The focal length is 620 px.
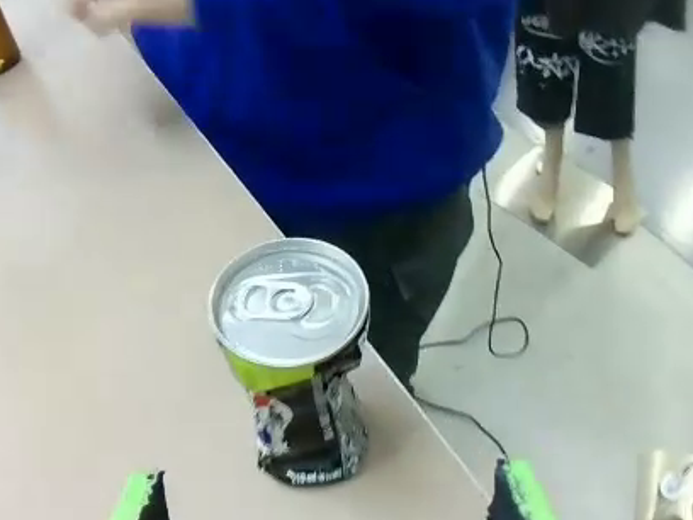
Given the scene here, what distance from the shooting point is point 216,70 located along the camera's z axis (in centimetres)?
50.3

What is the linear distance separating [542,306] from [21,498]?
1.323m

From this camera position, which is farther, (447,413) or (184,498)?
(447,413)

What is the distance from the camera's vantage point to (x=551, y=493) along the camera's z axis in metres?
1.115

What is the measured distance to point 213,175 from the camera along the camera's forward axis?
41.8cm

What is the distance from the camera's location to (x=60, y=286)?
0.361 meters

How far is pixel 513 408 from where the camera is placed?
125.4 cm

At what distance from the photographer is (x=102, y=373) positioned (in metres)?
0.312

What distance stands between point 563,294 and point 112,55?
1.195 m

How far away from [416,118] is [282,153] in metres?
0.122

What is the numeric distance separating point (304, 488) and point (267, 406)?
0.249ft

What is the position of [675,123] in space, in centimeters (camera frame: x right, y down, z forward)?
(113.2, -48.6, 186.7)

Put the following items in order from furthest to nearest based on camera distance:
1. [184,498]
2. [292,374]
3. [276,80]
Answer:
[276,80] → [184,498] → [292,374]

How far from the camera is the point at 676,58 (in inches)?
84.87

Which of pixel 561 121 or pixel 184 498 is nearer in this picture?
pixel 184 498

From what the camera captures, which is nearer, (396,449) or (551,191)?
(396,449)

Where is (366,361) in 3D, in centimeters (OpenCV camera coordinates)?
(1.0, 5.0, 29.9)

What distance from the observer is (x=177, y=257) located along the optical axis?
1.202 ft

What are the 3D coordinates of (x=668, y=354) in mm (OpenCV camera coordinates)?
(758, 208, 1287)

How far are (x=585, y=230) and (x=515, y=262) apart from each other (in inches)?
9.40

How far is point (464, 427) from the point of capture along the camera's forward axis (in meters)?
1.237

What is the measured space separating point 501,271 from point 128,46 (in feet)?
3.732

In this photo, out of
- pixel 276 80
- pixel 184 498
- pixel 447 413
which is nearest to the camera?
pixel 184 498
